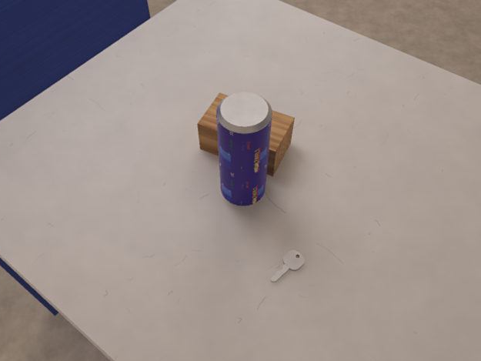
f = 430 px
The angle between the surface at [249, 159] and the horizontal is 90°.
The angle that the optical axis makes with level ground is 55°.
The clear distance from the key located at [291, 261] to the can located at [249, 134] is 7cm.
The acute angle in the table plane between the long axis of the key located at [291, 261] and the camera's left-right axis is 43°.
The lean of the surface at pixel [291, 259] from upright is 90°.
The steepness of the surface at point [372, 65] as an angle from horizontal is 0°.
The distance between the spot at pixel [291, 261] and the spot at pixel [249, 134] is 15cm.
